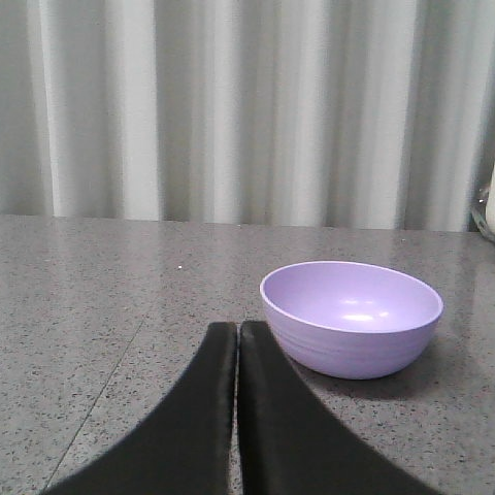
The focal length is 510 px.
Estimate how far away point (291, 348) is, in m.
0.367
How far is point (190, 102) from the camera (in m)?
0.780
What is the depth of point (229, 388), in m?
0.088
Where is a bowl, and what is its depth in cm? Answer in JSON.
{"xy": [351, 320], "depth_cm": 43.6}
